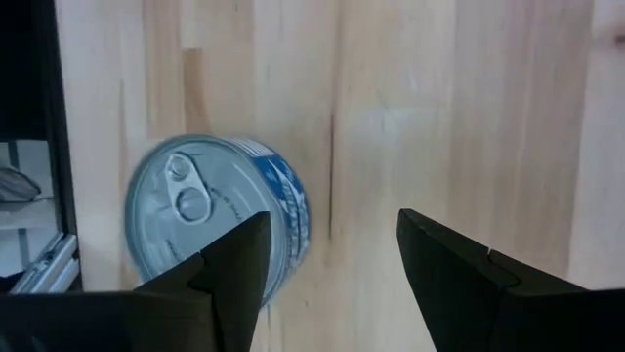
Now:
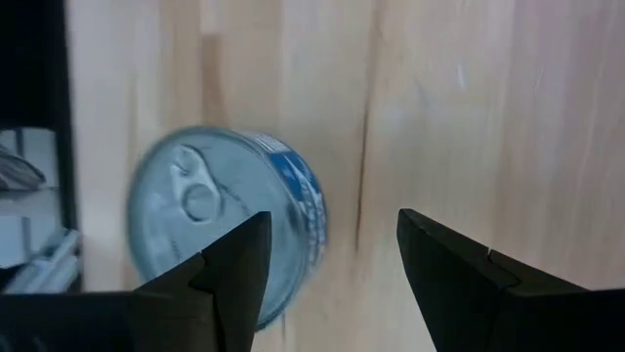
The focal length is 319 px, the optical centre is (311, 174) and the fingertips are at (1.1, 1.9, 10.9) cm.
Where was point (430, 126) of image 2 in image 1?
[389, 127]
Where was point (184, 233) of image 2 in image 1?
[179, 233]
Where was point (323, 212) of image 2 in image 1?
[305, 210]
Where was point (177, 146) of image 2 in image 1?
[170, 153]
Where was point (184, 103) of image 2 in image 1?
[172, 112]
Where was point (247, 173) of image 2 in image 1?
[235, 176]
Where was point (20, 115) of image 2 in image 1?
[15, 127]
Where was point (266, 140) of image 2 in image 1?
[251, 146]
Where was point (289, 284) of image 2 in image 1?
[274, 277]
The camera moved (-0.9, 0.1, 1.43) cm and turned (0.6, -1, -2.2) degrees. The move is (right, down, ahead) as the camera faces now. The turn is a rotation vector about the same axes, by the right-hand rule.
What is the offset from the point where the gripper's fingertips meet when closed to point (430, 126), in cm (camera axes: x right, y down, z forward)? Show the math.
Match in image 1: (389, 127)
Lens distortion: small
Corrected for the turn = (389, 127) rotated by (-0.6, 1, 2.2) degrees = (396, 133)
Parallax in x = 396 - 430 = -34 px
Pixels from centre = 396 - 311 = 85 px
Depth = (focal length * move right - pixels from centre * move ahead) / parallax = (319 * (-0.9) - 85 * 1.43) / (-34) = (-287.1 - 121.55) / (-34) = -408.65 / (-34) = 12.0 cm
Right of the camera = (x - centre x) * depth / focal length = (430 - 311) * 12.0 / 319 = 4.5 cm
Down from the camera = (y - centre y) * depth / focal length = (126 - 174) * 12.0 / 319 = -1.8 cm
From the fingertips = (right, down, depth) - fingertips = (4.5, -1.8, 12.0) - (1.1, 1.9, 10.9) = (3.4, -3.7, 1.1) cm
Is that point where the fingertips would close? no
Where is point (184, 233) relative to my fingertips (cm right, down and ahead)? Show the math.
Match in image 1: (179, 233)
Lens distortion: small
Corrected for the turn = (179, 233) rotated by (-0.6, 1, 2.2) degrees = (183, 231)
Parallax in y = 231 - 233 = -2 px, too small to triangulate
Estimated depth ≈ 12.9 cm
Right of the camera = (x - centre x) * depth / focal length = (184 - 311) * 12.9 / 319 = -5.1 cm
Down from the camera = (y - centre y) * depth / focal length = (233 - 174) * 12.9 / 319 = 2.4 cm
From the fingertips = (right, down, depth) - fingertips = (-5.1, 2.4, 12.9) - (1.1, 1.9, 10.9) = (-6.2, 0.5, 2.0) cm
Is that point where the fingertips would close? no
